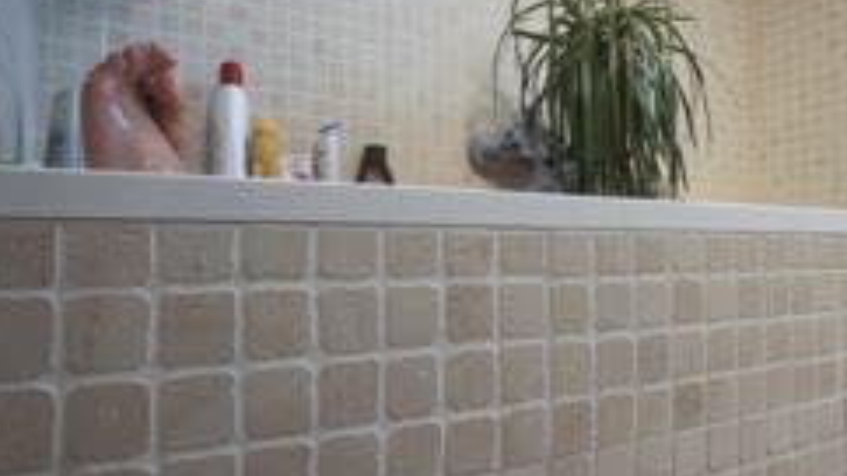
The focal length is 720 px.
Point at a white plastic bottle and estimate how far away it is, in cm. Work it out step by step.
Position in the image: (229, 124)
Opposite edges: (225, 176), (232, 64)
Size in pixels = √((232 - 225)² + (176 - 64)²) = 112 px
Real size ≈ 19.0 cm
Depth = focal length × real size / size in pixels = 720 × 19.0 / 112 = 122.1 cm
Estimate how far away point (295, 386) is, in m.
0.537
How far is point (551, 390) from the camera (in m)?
0.634
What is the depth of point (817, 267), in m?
0.800
